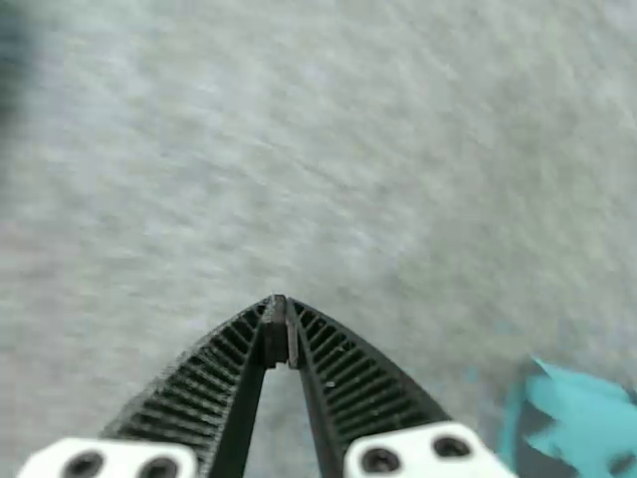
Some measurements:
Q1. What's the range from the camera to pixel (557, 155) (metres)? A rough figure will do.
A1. about 0.17 m

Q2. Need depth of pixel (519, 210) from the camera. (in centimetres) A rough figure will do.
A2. about 16 cm

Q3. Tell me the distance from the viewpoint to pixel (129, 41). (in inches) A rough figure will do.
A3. about 6 in

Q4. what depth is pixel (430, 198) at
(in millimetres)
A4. about 161 mm

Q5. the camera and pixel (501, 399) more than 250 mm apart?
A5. no

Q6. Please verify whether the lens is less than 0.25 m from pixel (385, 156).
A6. yes

